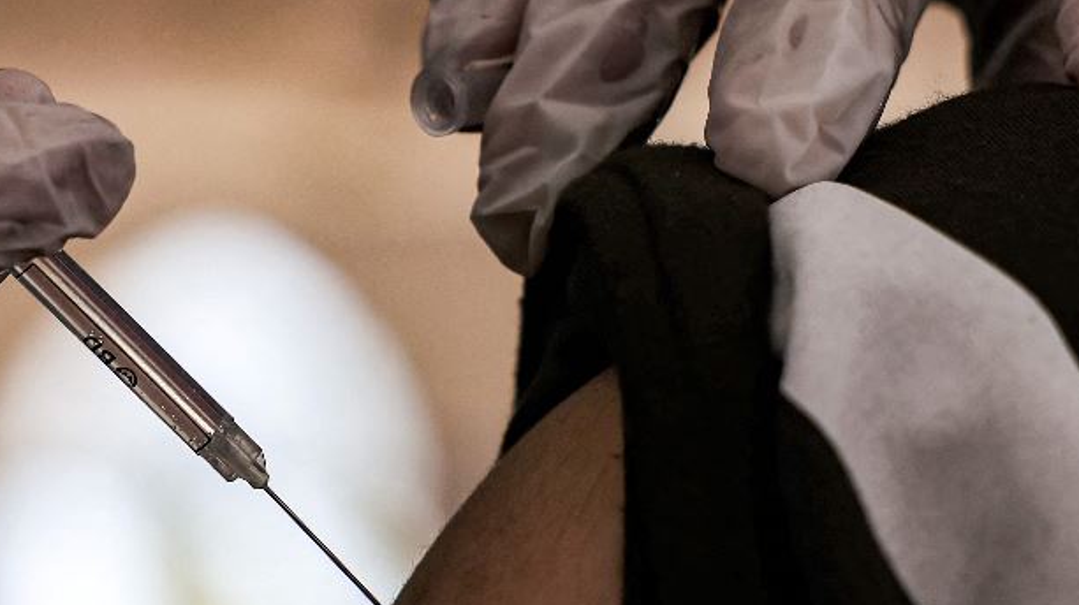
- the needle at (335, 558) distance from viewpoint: 0.33 m.
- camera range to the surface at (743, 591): 0.27 m.
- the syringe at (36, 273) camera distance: 0.33 m.
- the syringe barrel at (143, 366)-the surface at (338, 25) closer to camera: The syringe barrel at (143, 366).
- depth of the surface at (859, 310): 0.28 m.
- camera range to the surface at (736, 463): 0.28 m.
